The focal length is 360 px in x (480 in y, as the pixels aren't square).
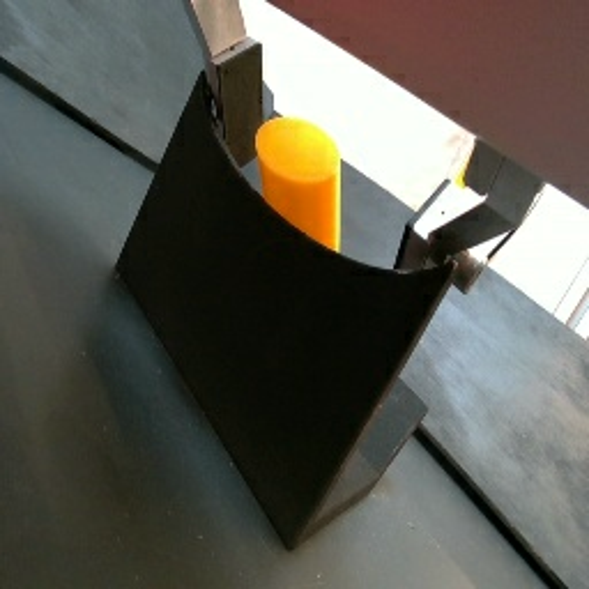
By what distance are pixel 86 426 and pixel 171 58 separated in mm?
404

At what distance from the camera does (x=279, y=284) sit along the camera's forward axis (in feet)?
0.38

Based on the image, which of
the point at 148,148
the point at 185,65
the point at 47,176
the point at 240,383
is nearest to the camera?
the point at 240,383

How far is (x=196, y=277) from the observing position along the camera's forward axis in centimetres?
13.5

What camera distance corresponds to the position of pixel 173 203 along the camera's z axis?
14.7 centimetres

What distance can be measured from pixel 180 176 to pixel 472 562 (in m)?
0.20

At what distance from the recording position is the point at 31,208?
0.15 meters

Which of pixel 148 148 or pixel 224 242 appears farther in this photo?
pixel 148 148

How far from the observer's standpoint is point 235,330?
12.3cm

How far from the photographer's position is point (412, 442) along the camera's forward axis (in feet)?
0.93

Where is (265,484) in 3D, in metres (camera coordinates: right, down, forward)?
(-0.007, 0.043, 0.110)

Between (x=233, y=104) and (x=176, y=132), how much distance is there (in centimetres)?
2.8

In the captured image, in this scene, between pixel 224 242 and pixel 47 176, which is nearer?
pixel 224 242

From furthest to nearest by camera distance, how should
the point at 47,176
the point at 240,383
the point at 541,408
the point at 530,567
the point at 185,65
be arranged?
1. the point at 185,65
2. the point at 541,408
3. the point at 530,567
4. the point at 47,176
5. the point at 240,383

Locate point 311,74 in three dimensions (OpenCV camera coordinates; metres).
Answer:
(0.046, -0.317, 0.681)

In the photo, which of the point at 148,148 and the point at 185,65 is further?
the point at 185,65

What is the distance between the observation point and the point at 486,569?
0.19 metres

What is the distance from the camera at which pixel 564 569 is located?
245 millimetres

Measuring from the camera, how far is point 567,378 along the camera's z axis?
33.0cm

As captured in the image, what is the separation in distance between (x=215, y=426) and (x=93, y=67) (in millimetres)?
318

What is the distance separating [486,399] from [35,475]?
33.4 cm

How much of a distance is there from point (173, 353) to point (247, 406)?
0.04 m

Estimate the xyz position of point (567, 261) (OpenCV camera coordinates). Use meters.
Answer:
(0.356, -0.034, 0.454)
